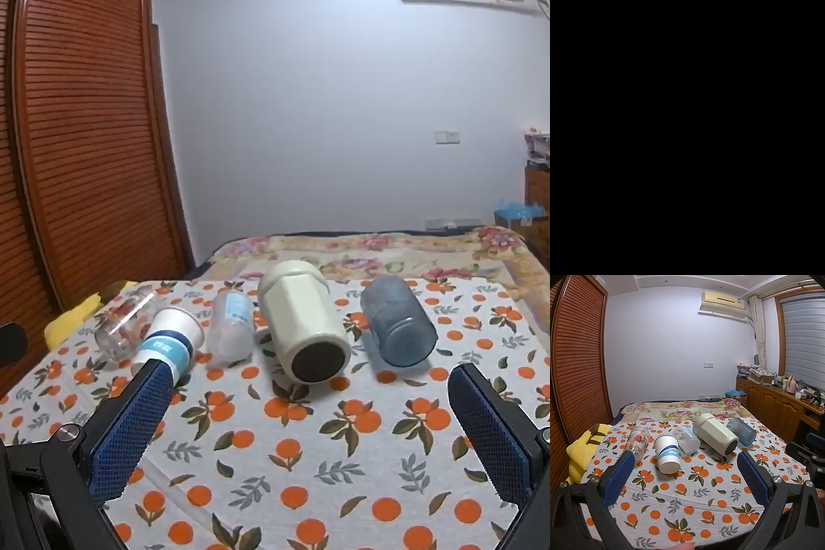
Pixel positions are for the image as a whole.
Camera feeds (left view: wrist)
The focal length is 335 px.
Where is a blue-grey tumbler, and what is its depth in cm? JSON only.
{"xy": [397, 322], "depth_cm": 32.5}
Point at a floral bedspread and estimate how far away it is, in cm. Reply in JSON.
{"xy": [373, 244], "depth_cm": 146.0}
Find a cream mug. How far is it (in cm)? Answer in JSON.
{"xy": [306, 322], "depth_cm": 31.5}
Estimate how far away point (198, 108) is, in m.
2.173
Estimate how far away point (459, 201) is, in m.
2.159
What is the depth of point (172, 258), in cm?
140.2
